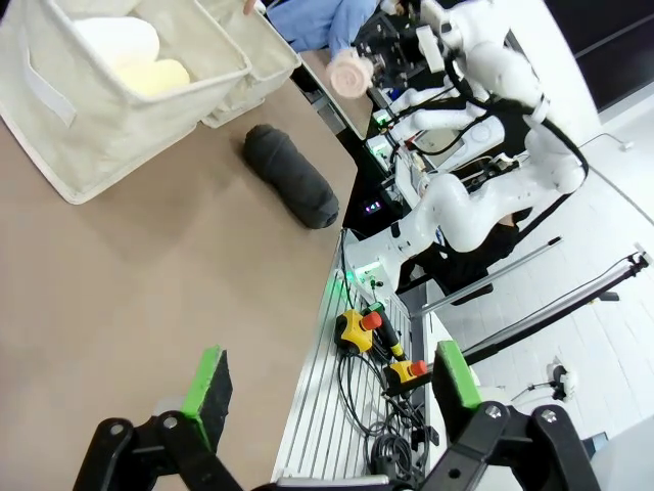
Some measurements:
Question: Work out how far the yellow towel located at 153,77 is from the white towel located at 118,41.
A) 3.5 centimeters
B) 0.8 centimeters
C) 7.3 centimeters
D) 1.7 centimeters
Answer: C)

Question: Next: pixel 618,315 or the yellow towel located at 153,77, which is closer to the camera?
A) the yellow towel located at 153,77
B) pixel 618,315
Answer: A)

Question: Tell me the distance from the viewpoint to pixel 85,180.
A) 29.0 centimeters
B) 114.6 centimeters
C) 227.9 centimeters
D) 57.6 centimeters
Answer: A)

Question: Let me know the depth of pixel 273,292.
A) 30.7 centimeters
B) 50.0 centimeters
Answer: B)

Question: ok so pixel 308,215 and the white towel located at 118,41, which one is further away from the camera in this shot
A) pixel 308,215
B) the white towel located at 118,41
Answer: A)

